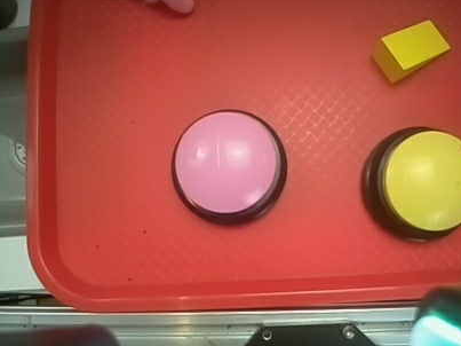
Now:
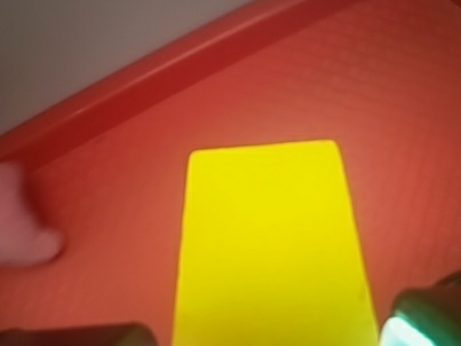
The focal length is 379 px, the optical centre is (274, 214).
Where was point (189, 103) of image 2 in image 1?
out of view
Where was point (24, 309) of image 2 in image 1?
[151, 37]
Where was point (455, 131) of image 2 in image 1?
[458, 53]
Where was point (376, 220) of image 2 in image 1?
[386, 80]
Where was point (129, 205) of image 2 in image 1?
[245, 6]
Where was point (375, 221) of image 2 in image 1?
[386, 80]
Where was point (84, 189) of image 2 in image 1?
out of view
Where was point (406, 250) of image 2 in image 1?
[396, 105]
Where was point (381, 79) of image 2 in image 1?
[428, 4]
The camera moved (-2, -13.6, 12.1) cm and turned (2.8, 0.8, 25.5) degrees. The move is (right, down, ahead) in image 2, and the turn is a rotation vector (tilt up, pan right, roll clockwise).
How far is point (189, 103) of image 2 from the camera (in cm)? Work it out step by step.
Same point in image 1: out of view, so can't triangulate
Estimated depth ≈ 22.5 cm
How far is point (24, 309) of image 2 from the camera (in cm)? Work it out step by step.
Same point in image 1: (151, 37)
Lens distortion: too large to triangulate
Estimated depth ≈ 21.6 cm
